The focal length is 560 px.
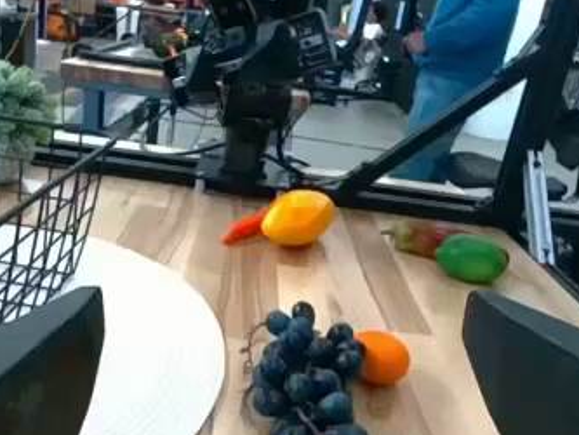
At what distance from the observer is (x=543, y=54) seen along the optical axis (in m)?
0.724

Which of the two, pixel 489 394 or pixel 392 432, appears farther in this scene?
pixel 392 432

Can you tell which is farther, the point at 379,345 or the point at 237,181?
the point at 237,181

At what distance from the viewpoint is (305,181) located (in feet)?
2.552

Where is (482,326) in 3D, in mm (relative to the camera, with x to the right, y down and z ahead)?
(35, 20, 105)

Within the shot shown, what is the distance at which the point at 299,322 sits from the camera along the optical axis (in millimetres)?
400

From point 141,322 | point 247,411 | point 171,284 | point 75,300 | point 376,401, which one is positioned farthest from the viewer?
point 171,284

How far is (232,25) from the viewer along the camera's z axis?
2.033 ft

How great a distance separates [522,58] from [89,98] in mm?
1246

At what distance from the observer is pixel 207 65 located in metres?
0.631

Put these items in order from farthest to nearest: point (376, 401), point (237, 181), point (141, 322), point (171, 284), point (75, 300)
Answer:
1. point (237, 181)
2. point (171, 284)
3. point (141, 322)
4. point (376, 401)
5. point (75, 300)

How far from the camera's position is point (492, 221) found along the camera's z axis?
80.5 cm

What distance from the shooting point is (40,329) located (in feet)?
0.267

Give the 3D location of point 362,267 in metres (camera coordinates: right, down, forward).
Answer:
(0.076, 0.052, 0.604)

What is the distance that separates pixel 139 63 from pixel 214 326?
1.313 meters

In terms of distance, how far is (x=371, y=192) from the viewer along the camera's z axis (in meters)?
0.805

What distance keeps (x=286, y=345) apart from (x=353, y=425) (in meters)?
0.077

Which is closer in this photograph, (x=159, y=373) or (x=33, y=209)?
(x=159, y=373)

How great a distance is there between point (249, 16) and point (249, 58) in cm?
4.9

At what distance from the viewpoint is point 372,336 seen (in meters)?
0.413

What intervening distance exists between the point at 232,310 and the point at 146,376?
0.378 feet

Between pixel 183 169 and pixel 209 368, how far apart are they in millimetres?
420

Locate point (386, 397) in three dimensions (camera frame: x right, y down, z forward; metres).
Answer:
(0.067, 0.126, 0.401)
